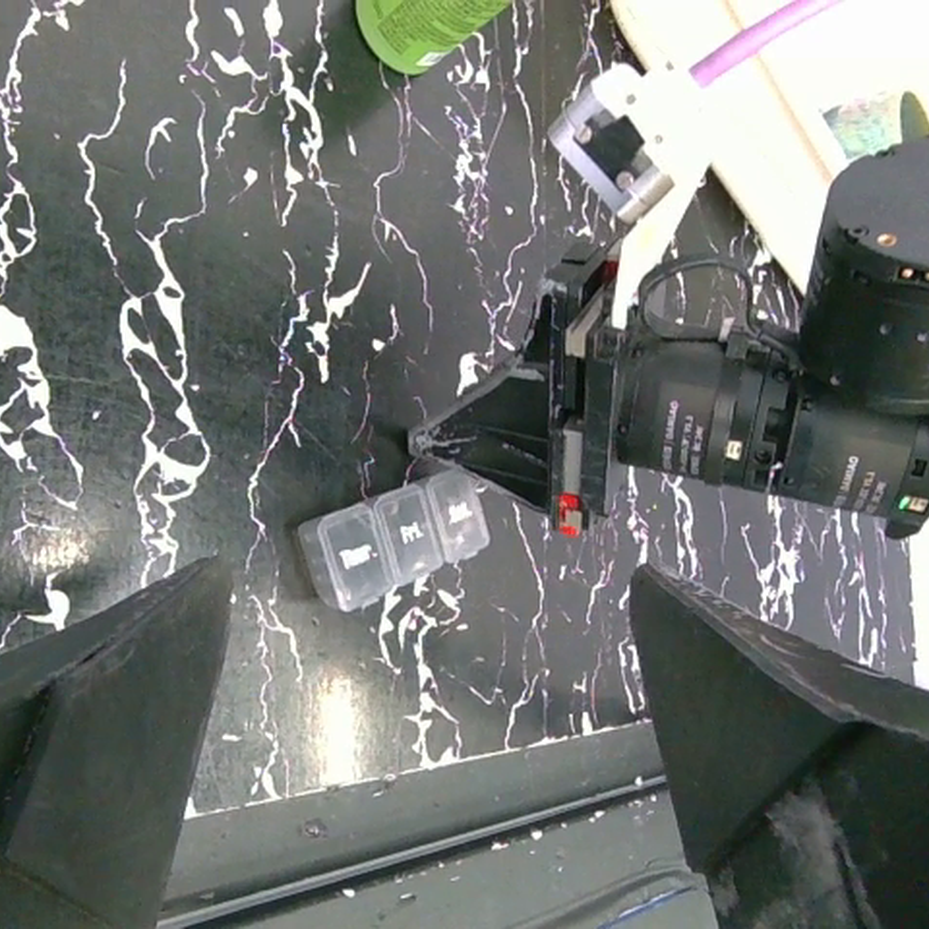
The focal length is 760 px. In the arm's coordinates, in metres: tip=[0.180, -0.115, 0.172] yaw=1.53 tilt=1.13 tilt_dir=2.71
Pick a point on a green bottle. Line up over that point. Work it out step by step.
Green bottle: pixel (411, 33)
Spot straight below the gripper: (150, 564)
Offset right in the image ≈ 0.095 m
Offset up in the image ≈ 0.245 m
Image right, in the arm's axes = (cos(yaw), sin(yaw)) = (cos(1.53), sin(1.53)) = (0.041, 0.999)
Image up, in the arm's axes = (-sin(yaw), cos(yaw)) = (-0.999, 0.041)
Move = offset right × image right + offset up × image up = 0.095 × (0.041, 0.999) + 0.245 × (-0.999, 0.041) = (-0.241, 0.105) m
Target = tip + move = (0.180, -0.115) + (-0.241, 0.105) = (-0.061, -0.010) m
Distance to move = √((-0.241)² + 0.105²) = 0.263 m
Lined up already (within 0.02 m)? 0.263 ≥ 0.02, so no
